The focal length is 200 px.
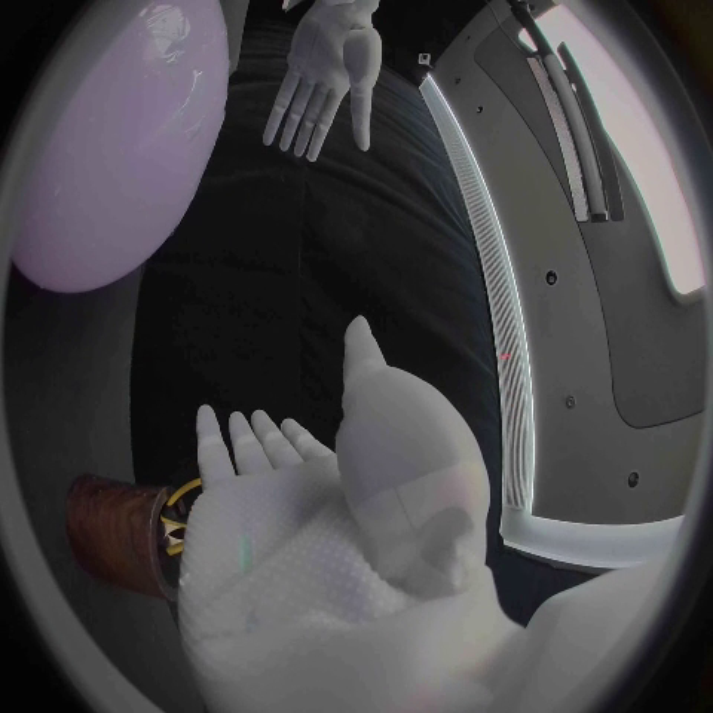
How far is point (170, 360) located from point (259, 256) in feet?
1.199

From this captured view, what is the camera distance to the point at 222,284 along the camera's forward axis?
0.506 metres

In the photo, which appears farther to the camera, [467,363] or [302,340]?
[467,363]

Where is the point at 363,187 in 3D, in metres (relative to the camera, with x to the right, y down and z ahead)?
(0.059, -0.635, 0.821)

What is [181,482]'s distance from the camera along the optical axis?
379 mm

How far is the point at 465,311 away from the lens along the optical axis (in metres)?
1.075

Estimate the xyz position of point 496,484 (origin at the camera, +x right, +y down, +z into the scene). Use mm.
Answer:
(1011, 718, 1061)

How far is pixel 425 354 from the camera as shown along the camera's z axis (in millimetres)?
865

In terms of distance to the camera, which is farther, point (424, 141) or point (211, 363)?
point (424, 141)

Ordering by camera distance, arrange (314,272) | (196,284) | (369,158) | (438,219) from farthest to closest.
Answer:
(438,219)
(369,158)
(314,272)
(196,284)

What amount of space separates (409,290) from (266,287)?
23.73 inches

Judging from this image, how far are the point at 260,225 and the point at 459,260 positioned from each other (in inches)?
45.38

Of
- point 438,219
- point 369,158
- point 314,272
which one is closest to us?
point 314,272

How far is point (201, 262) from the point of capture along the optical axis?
18.86 inches

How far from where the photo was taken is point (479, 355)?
1.087m

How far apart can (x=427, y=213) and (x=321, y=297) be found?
2.804 feet

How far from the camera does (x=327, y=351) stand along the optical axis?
0.642 metres

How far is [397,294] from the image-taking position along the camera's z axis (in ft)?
2.706

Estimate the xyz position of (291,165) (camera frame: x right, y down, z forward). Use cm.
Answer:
(-24.2, -62.6, 66.2)

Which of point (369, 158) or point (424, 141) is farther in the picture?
point (424, 141)

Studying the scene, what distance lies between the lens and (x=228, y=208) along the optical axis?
52.9cm

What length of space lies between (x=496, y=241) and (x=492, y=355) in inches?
26.32

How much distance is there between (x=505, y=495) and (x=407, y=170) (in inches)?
74.14
